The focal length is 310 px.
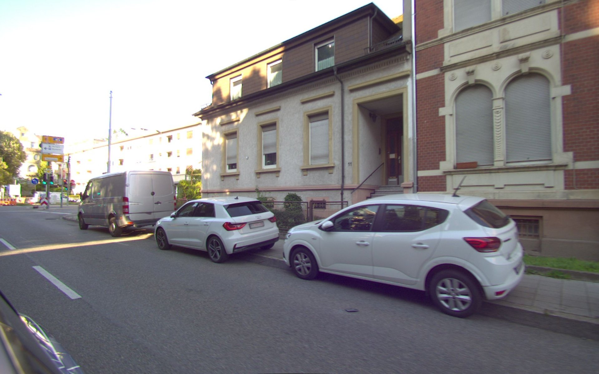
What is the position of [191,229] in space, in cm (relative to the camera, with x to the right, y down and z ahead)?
(-252, 104, 761)

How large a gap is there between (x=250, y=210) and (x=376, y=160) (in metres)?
6.47

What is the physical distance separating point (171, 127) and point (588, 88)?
52.9 metres

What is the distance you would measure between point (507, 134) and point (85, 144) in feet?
284

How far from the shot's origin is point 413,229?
4391mm

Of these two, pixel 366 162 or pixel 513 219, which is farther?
pixel 366 162

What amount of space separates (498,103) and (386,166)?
4602mm

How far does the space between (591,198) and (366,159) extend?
19.9 ft

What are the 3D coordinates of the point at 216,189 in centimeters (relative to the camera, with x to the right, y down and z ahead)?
(-408, 20, 1626)

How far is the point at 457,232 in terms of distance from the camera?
13.1 ft

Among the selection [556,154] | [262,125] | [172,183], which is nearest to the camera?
[556,154]

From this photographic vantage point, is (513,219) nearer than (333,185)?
Yes

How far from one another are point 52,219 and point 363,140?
1943cm

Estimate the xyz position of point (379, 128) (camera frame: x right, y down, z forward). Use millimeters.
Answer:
(3309, -2202, 12204)

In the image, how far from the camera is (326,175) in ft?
38.3

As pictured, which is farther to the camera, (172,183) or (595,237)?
(172,183)

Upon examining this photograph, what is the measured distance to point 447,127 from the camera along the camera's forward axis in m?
8.89

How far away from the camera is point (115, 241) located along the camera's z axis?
10.2 metres

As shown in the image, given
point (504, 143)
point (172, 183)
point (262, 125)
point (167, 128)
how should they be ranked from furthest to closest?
point (167, 128), point (262, 125), point (172, 183), point (504, 143)

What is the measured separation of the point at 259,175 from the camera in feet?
46.5

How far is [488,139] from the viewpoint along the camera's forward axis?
8.40 meters

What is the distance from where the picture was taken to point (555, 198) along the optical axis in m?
7.19

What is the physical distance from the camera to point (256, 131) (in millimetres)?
14419
